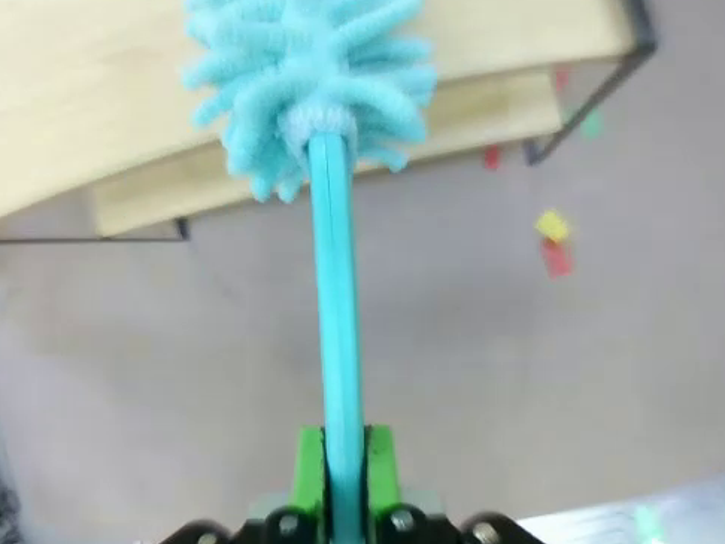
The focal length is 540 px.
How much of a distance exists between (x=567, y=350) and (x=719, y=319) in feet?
0.591

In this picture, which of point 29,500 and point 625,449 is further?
point 29,500

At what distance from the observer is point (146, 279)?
2.094 ft

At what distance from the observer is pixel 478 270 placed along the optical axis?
0.556m

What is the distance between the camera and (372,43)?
0.147 meters

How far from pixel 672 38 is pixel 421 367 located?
46.1 cm

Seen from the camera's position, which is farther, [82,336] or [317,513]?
[82,336]

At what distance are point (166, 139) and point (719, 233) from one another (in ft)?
1.759

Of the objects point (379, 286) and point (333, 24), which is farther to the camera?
point (379, 286)

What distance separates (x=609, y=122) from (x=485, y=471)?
15.54 inches

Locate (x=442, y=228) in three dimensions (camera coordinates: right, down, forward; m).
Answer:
(0.083, -0.045, 0.561)

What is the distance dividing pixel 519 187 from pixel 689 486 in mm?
394

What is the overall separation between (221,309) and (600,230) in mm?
429

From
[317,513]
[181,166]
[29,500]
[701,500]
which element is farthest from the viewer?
[29,500]

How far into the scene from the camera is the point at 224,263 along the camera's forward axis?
0.614 m

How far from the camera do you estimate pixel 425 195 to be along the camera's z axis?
0.563 meters

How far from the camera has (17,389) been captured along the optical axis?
0.705 m

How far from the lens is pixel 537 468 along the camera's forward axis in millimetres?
553

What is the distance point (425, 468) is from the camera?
57.9 cm

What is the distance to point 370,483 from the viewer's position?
0.116 meters

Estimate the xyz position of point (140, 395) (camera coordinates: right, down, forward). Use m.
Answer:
(-0.285, 0.160, 0.652)

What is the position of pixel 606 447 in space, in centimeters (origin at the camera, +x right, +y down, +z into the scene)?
(27.1, 18.6, 53.5)

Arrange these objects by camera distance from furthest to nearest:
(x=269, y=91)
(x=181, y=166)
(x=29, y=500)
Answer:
(x=29, y=500) > (x=181, y=166) > (x=269, y=91)
